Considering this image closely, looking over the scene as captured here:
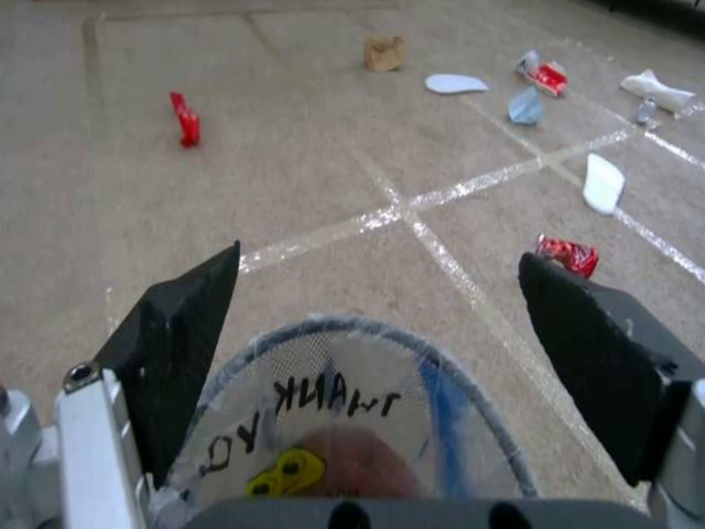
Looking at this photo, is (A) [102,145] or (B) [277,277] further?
(A) [102,145]

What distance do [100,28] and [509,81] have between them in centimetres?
163.2

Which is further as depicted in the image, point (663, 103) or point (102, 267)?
point (663, 103)

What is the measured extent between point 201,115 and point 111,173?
29.5 cm

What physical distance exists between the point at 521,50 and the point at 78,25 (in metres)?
1.949

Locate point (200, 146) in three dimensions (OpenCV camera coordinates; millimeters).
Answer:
(-403, -232, 938)

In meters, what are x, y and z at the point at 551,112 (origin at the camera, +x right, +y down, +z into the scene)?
(0.735, -0.424, 1.330)

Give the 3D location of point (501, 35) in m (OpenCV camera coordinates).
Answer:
(0.791, -0.924, 1.924)

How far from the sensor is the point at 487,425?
247 millimetres

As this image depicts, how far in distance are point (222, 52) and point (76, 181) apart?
734mm

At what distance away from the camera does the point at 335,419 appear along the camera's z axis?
1.040ft

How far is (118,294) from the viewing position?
0.626 m

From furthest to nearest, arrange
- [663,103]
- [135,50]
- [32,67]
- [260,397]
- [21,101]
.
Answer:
[663,103], [135,50], [32,67], [21,101], [260,397]

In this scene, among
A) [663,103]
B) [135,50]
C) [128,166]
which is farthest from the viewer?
[663,103]

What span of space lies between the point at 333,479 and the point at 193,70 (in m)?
1.226

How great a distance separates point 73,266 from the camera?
2.145 feet

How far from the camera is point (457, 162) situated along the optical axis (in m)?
1.031

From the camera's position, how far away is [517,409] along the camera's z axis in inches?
22.39

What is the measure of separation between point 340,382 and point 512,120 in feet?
3.890

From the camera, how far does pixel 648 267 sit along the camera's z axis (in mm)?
828

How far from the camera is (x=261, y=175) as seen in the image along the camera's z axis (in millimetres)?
888

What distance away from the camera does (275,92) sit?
3.897 ft

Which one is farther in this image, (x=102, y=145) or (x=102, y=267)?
(x=102, y=145)
